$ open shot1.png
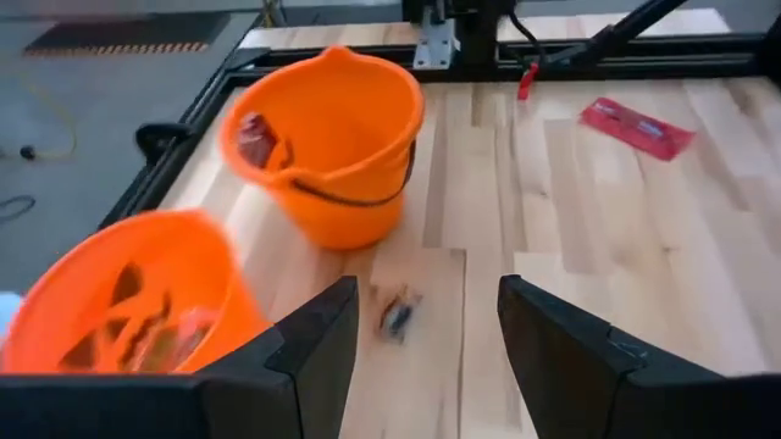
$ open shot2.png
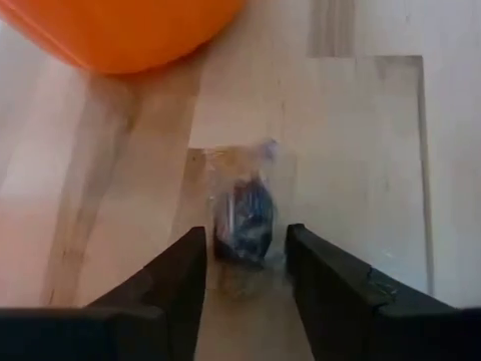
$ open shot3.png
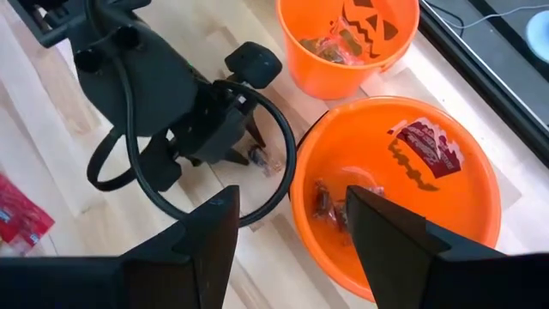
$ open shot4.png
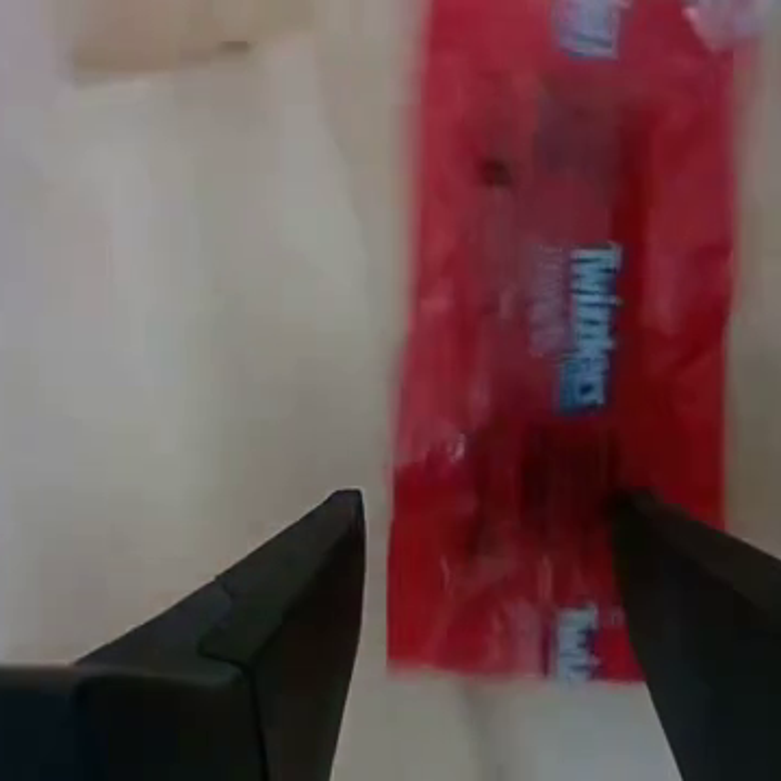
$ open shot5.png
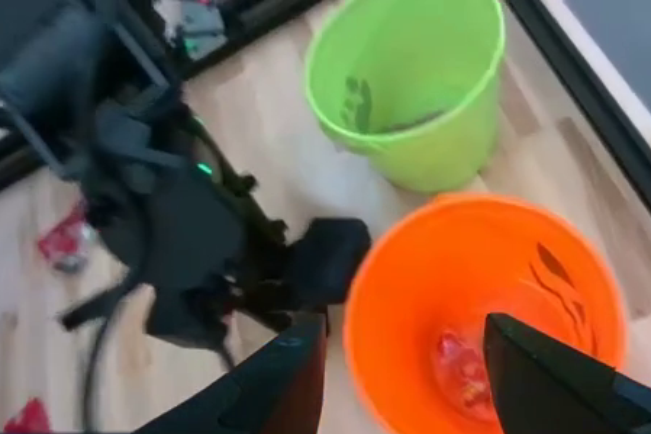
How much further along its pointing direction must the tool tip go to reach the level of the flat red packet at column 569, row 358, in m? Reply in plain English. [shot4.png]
Around 0.007 m to go.

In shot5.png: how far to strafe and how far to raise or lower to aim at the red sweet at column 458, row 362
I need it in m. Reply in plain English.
Approximately 0.054 m to the right and 0.136 m down.

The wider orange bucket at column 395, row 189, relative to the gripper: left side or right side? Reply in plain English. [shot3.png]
Right, no doubt.

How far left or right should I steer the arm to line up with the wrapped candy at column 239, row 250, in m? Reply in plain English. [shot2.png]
0.003 m to the left, more or less.

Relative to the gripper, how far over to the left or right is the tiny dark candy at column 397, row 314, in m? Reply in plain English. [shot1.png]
It comes to 0.008 m to the left.

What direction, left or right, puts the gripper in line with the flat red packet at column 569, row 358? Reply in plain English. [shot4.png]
Going by the photo, right.

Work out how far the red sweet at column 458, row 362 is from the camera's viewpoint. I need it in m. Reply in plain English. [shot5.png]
0.346 m or so.

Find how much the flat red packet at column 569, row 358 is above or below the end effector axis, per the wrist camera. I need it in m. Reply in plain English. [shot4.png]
Move 0.024 m up.

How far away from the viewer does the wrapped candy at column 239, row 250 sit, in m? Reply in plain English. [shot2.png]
Around 0.104 m.

